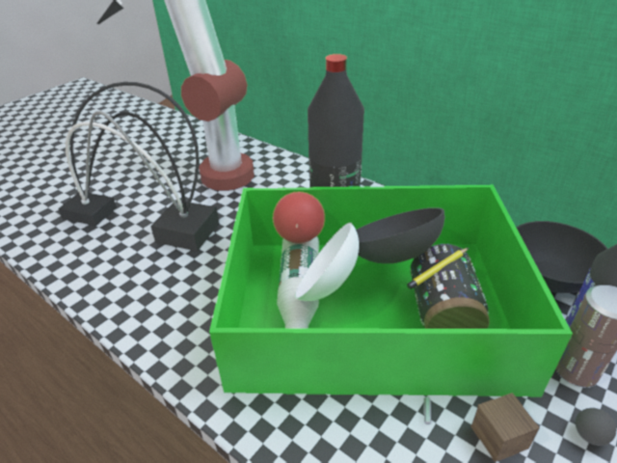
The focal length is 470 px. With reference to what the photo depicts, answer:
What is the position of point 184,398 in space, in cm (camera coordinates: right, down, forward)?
(-16.0, 21.5, 60.4)

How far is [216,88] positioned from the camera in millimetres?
851

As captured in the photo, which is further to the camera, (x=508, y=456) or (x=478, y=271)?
(x=478, y=271)

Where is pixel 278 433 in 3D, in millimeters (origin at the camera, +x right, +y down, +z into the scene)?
(-37, 242, 565)

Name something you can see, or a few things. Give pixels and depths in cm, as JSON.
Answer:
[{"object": "block", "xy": [504, 426], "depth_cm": 52.0}, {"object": "ball", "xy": [596, 426], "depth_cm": 52.9}, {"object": "jar", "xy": [449, 291], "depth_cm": 61.9}]

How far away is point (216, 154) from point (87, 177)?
24.8cm

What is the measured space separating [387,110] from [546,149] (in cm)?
41.1

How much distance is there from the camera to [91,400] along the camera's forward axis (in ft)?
4.956

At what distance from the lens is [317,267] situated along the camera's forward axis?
0.689m

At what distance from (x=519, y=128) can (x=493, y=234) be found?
0.472 meters

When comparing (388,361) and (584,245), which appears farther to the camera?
(584,245)

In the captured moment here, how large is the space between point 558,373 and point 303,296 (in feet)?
1.128

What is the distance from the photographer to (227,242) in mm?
852

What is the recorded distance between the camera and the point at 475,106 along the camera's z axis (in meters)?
1.137

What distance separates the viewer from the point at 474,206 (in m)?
0.779

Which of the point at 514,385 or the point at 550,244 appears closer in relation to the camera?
the point at 514,385

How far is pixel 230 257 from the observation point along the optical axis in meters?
0.638

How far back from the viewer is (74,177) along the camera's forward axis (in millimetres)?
877
